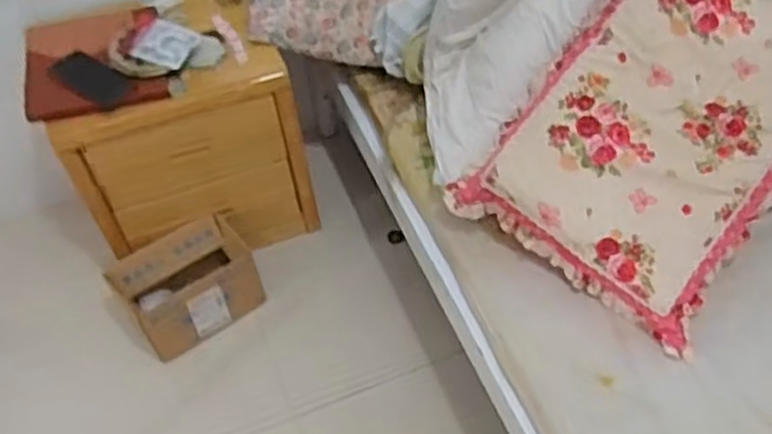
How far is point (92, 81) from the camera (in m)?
1.476
